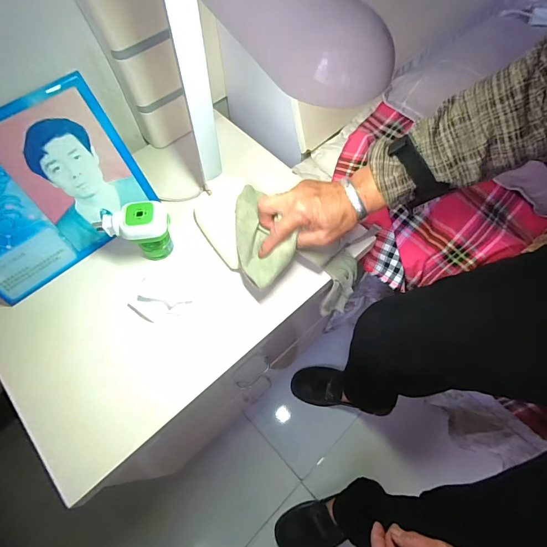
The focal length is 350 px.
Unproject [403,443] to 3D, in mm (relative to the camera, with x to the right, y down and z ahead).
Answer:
(294, 384, 785)

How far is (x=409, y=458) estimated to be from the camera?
0.77 metres

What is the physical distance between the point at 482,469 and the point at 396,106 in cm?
71.9

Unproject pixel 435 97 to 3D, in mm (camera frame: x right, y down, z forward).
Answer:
(266, -289, 569)

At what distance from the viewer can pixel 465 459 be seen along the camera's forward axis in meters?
0.72

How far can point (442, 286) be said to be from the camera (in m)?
0.49

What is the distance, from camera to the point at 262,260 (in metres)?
0.45

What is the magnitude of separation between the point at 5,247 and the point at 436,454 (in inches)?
34.35

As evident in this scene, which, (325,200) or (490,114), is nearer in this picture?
(490,114)

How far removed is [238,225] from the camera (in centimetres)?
44.1

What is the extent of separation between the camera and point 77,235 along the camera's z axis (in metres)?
0.48

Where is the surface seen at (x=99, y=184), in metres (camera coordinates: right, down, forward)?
(-0.241, -0.124, 0.480)

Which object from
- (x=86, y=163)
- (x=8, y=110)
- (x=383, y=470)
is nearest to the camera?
(x=8, y=110)

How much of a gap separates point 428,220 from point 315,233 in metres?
0.20

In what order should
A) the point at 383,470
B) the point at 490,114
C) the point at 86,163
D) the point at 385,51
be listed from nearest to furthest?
the point at 385,51 → the point at 490,114 → the point at 86,163 → the point at 383,470

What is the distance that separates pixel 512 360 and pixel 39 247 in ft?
2.08

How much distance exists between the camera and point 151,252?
0.48m

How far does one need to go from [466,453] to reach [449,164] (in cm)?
65.2

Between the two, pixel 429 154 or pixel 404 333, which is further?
pixel 404 333

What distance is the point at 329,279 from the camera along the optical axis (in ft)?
1.56

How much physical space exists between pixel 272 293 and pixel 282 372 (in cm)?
48.0

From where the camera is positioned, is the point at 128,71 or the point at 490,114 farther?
the point at 128,71

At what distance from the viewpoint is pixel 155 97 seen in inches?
20.63
